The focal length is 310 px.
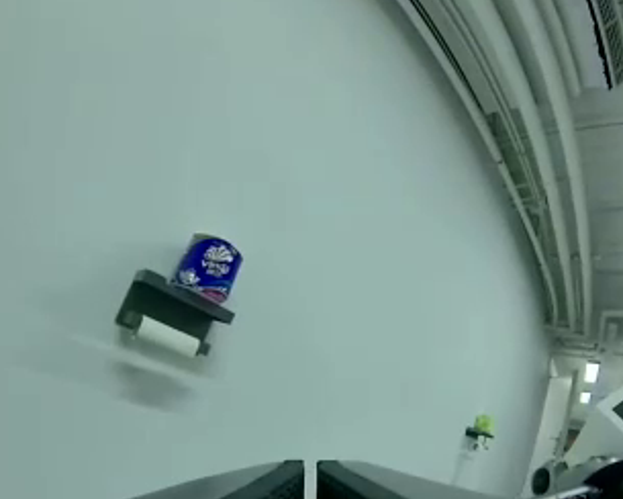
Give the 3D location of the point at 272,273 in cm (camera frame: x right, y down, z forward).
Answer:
(-8.7, 5.2, 68.8)

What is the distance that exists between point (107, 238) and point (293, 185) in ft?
1.41

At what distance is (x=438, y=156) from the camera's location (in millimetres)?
1291

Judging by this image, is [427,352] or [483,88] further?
[483,88]

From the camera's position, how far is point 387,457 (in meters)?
0.91

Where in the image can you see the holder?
(176,303)

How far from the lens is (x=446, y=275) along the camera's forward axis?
124.4 centimetres

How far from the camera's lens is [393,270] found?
38.86 inches

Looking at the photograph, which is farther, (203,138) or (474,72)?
(474,72)

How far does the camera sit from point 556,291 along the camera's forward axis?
2562 millimetres

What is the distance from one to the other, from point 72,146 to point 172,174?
18.5 centimetres

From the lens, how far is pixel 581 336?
2905 millimetres

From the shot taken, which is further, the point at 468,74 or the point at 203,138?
the point at 468,74

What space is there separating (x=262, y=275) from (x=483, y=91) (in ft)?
5.11

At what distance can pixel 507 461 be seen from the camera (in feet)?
6.88

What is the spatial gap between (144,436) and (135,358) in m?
0.15

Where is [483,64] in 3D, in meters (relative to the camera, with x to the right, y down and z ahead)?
(0.810, -0.919, 1.324)

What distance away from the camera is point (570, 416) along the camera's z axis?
3.06 metres
